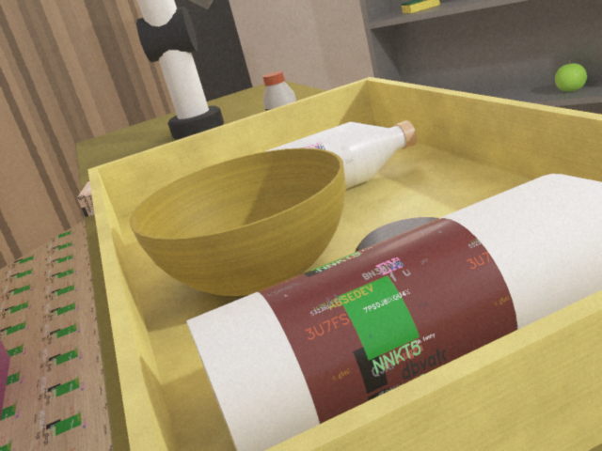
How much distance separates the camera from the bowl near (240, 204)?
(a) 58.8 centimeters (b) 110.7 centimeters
a
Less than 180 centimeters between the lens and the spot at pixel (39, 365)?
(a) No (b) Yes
a
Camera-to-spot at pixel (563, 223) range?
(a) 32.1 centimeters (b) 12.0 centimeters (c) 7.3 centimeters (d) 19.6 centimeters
a
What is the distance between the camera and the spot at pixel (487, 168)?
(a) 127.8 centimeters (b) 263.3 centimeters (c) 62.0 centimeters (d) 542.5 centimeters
c
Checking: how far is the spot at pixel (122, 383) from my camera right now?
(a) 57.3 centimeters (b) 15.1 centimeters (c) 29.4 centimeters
c
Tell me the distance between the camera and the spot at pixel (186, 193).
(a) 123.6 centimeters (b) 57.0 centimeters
b
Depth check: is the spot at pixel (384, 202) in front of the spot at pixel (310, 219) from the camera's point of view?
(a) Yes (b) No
b
